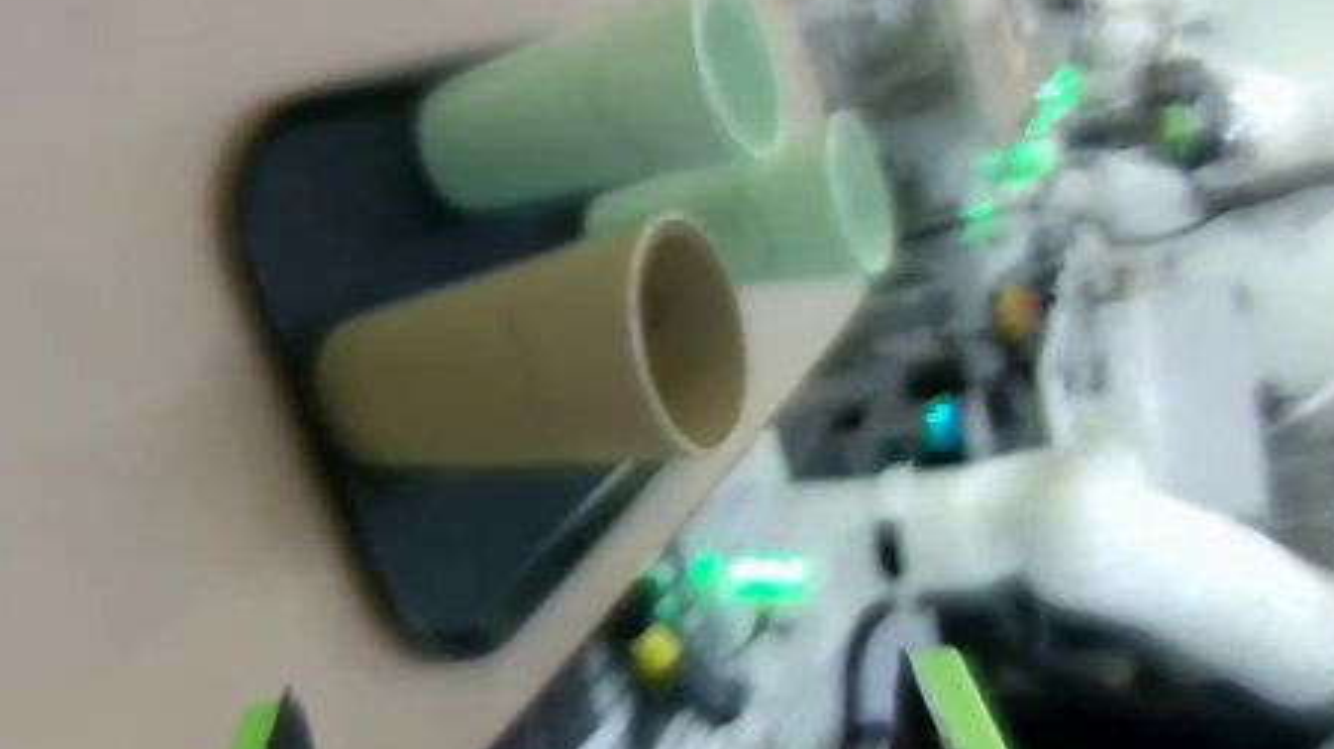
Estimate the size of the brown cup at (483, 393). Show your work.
Physical span ~ 16.5 cm
Endpoints: (336, 437), (737, 318)
Apparent span = sqrt((737 - 336)**2 + (437 - 318)**2) = 418 px
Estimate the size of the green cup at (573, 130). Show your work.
Physical span ~ 17.2 cm
Endpoints: (436, 190), (769, 47)
Apparent span = sqrt((769 - 436)**2 + (190 - 47)**2) = 362 px
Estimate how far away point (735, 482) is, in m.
1.010
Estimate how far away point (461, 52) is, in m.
0.553
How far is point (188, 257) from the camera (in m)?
0.399
